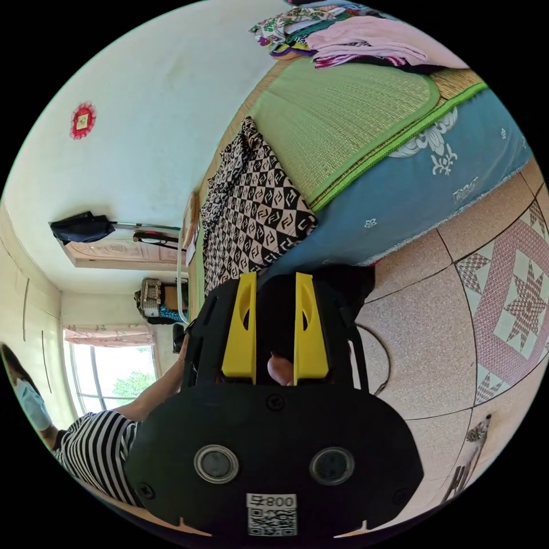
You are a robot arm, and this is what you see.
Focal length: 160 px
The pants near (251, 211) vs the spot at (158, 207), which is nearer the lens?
the pants near (251, 211)
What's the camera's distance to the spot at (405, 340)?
0.522 metres
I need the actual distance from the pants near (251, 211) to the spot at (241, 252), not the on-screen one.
0.110 metres
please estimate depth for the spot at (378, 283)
0.635 metres
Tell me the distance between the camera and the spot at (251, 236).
0.367 metres
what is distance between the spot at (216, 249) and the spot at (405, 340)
0.891 metres
